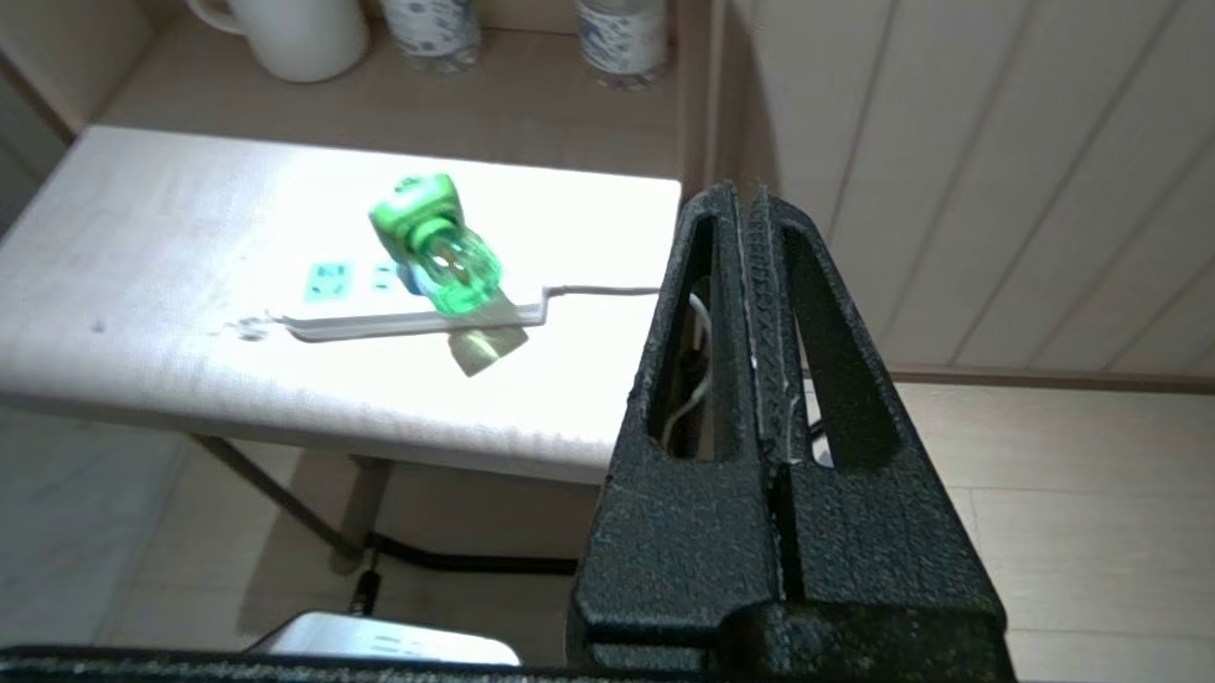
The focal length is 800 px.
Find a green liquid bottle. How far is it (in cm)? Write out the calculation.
Location: (433, 244)
Edge pixels: (399, 183), (475, 310)
Span in pixels = sqrt((475 - 399)^2 + (310 - 183)^2) = 148 px
Actual span: about 8.5 cm
Distance from the camera = focal length * actual span / span in pixels = 800 * 8.5 / 148 = 45.9 cm
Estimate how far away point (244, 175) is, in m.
0.62
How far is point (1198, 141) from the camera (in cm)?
82.7
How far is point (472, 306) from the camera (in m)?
0.47
